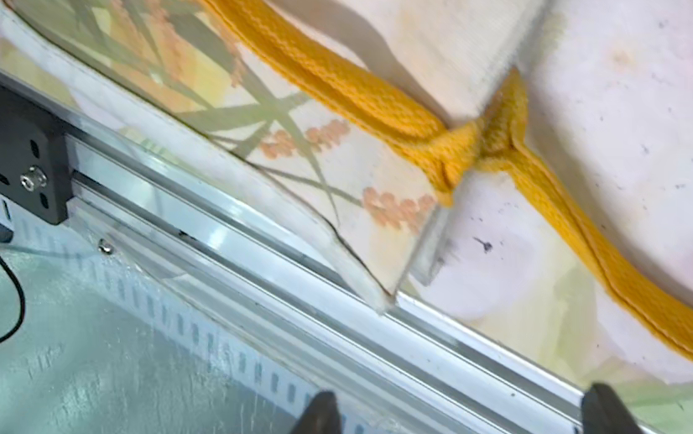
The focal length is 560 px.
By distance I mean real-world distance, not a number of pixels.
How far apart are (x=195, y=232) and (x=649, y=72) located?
0.240 meters

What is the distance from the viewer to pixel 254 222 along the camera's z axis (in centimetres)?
29.0

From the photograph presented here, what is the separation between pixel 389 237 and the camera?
21.2 cm

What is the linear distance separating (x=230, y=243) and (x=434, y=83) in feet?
0.556

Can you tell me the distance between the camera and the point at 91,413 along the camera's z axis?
0.517 m

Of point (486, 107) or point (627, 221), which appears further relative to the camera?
point (627, 221)

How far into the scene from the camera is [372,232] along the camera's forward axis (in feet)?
0.719

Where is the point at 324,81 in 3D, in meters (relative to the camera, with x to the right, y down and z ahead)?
(-0.006, -0.040, 0.178)

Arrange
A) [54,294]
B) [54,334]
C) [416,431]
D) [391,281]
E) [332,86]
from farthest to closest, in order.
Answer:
[54,334], [54,294], [416,431], [391,281], [332,86]

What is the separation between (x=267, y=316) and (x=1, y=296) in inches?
10.37

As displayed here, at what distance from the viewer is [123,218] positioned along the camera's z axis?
34.7 centimetres

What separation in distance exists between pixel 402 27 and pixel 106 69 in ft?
0.461

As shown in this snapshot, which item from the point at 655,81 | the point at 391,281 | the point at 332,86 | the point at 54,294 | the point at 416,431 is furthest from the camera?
the point at 54,294

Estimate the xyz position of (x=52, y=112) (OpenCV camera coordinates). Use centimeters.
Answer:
(-15.1, -5.6, 32.9)

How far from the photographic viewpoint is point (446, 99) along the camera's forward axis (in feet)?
0.538

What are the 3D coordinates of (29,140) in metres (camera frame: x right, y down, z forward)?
(-0.163, -0.042, 0.334)

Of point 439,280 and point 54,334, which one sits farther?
point 54,334

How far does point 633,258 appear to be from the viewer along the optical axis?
7.39 inches

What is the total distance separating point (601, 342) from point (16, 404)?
547 mm

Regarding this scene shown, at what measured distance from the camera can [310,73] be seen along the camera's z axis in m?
0.180

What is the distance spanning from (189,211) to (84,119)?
6.9 cm

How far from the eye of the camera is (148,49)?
0.235 m

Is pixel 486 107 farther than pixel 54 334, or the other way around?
pixel 54 334
